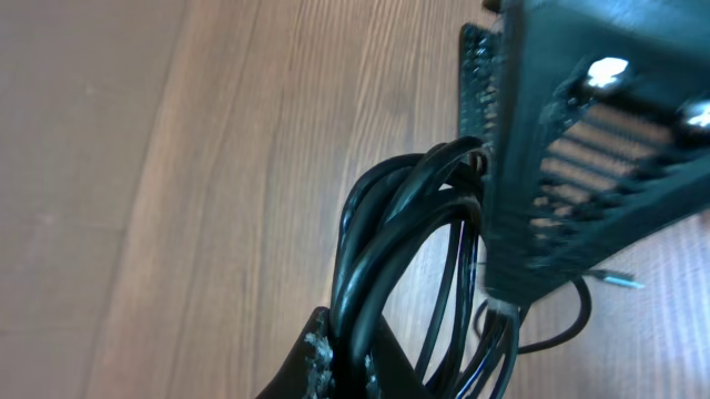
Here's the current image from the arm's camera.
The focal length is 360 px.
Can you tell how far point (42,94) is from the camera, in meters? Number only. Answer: 0.472
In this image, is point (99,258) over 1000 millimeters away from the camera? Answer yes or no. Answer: no
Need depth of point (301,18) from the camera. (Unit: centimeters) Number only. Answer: 53.6
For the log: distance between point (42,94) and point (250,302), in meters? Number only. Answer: 0.389
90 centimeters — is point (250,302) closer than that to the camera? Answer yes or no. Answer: yes
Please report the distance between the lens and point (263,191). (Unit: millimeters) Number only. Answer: 491
